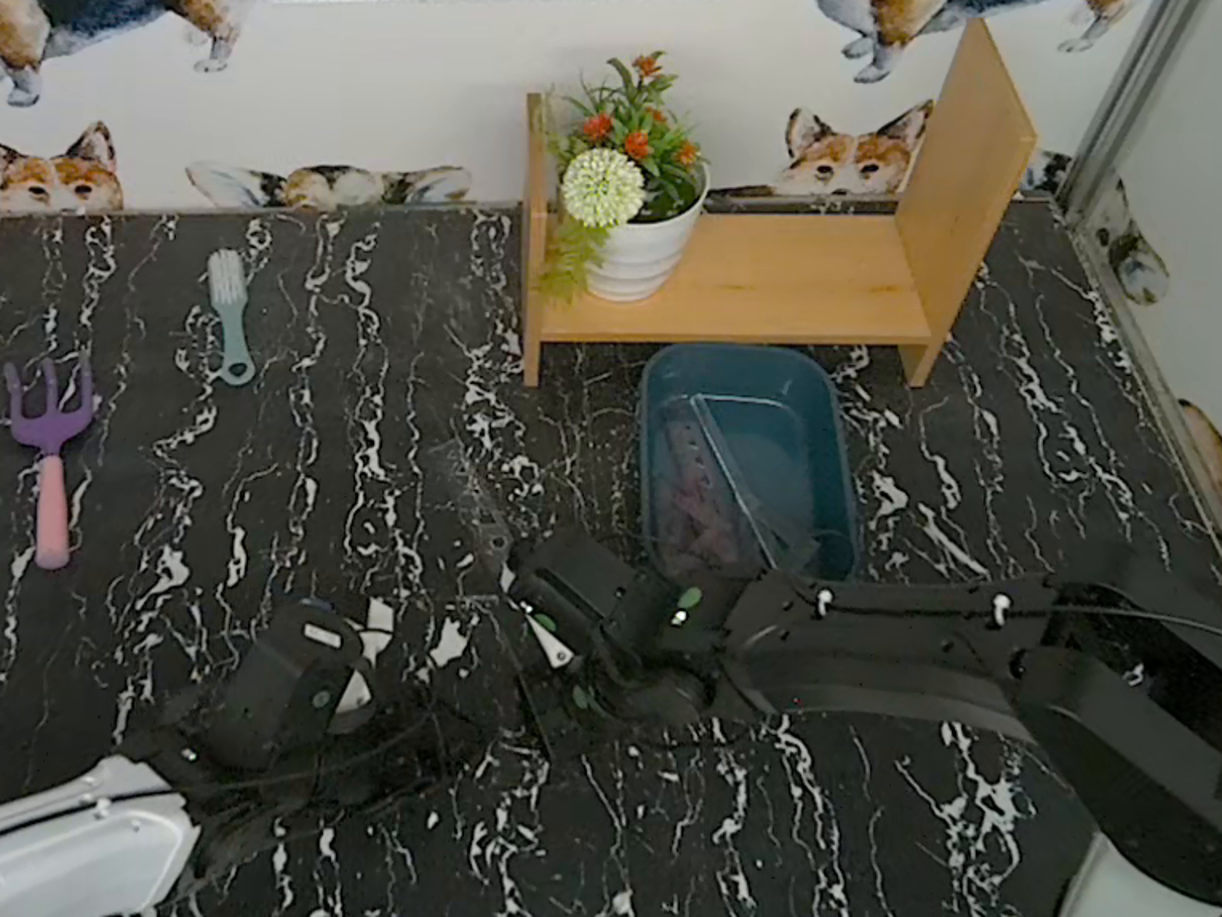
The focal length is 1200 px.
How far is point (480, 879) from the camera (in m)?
0.830
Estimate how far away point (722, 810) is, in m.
0.858
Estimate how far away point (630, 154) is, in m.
0.957
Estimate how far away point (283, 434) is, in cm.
106.6
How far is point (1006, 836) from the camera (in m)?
0.844
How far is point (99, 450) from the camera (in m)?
1.058
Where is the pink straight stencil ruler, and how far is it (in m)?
(706, 525), 0.998 m
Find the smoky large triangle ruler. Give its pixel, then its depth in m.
(718, 520), 0.998 m
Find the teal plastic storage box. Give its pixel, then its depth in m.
(747, 450), 1.056 m
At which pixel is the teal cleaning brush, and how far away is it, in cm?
(226, 263), 118.1 cm
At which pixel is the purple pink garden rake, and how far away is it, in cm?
(53, 522), 99.6 cm
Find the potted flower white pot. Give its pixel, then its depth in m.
(629, 184), 0.934 m
